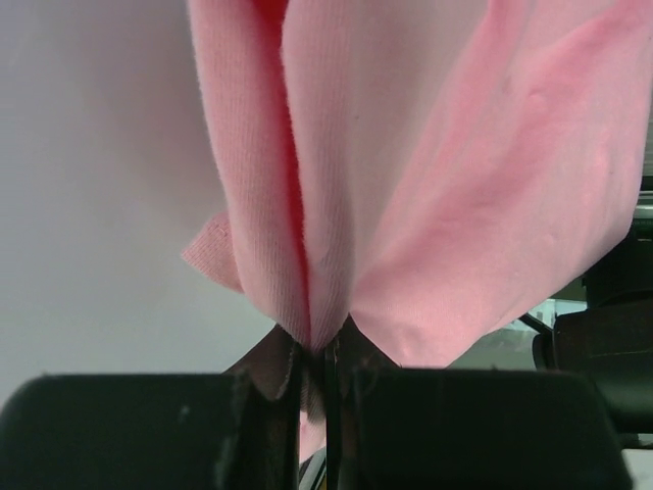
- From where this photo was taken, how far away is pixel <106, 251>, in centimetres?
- Somewhere near 26.6 cm.
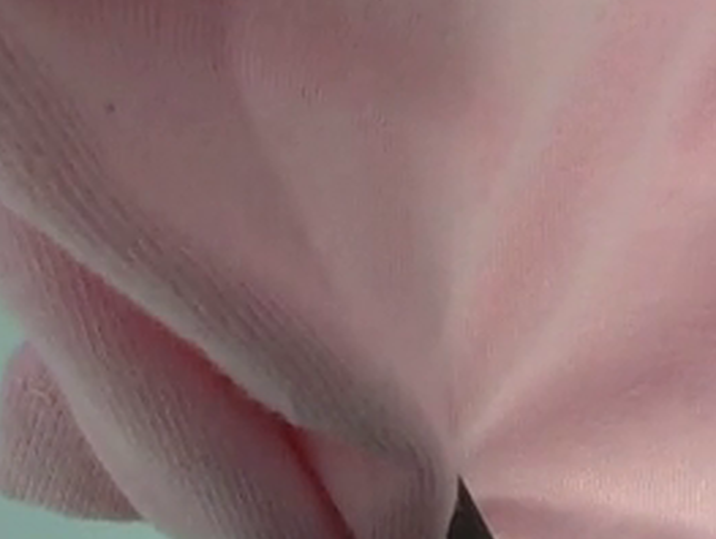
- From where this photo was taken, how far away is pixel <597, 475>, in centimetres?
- Somewhere near 19.2 cm.
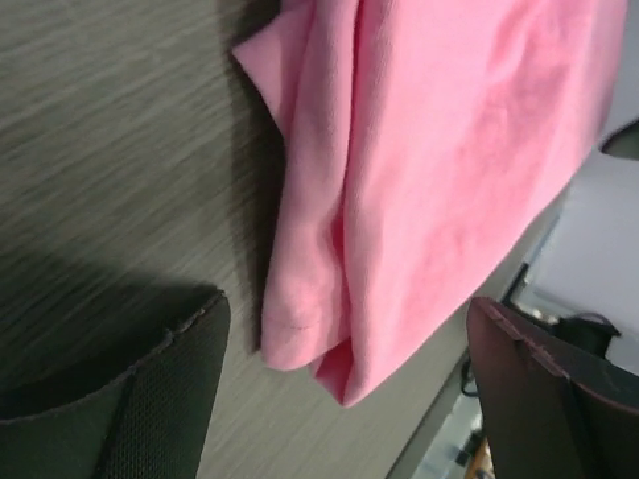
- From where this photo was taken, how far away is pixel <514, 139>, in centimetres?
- Somewhere near 21.7 cm.
